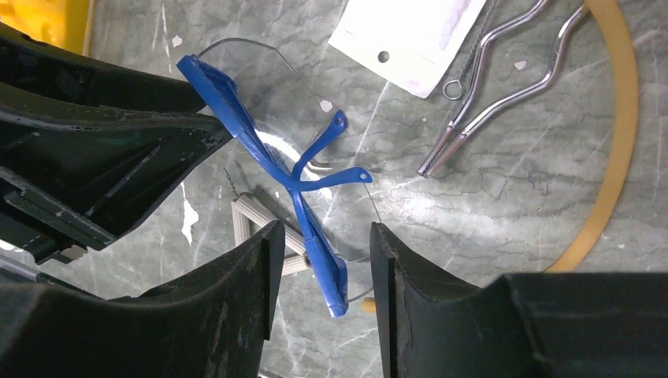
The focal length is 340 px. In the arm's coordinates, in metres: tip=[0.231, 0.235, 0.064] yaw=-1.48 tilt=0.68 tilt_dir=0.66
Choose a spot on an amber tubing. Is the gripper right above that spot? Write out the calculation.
Amber tubing: at (625, 80)
Going straight down, the gripper lands at: (369, 192)
Gap right in the picture ≈ 0.108 m
Gap up in the picture ≈ 0.062 m
Picture right, in the arm's axes = (cos(yaw), sin(yaw)) = (cos(-1.48), sin(-1.48)) = (0.091, -0.996)
Picture up, in the arm's axes = (-sin(yaw), cos(yaw)) = (0.996, 0.091)
Move = gap right * picture right + gap up * picture up = 0.108 * (0.091, -0.996) + 0.062 * (0.996, 0.091) = (0.072, -0.102) m
New position = tip + move = (0.231, 0.235) + (0.072, -0.102) = (0.303, 0.133) m
Distance to move = sqrt(0.072^2 + (-0.102)^2) = 0.125 m
Lined up (within 0.02 m)? 0.125 >= 0.02, so no
